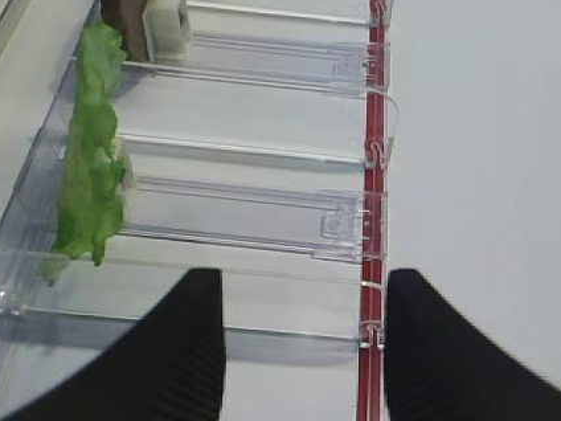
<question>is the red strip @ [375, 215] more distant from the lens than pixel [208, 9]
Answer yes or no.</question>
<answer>no</answer>
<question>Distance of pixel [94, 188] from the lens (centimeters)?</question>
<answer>around 25cm</answer>
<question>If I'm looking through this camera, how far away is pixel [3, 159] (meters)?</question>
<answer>around 0.35m</answer>
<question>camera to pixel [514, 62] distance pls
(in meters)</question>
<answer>around 0.41m</answer>
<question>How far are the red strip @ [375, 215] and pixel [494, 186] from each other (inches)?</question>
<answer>around 3in</answer>
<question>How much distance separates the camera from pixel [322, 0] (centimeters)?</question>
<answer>around 44cm</answer>
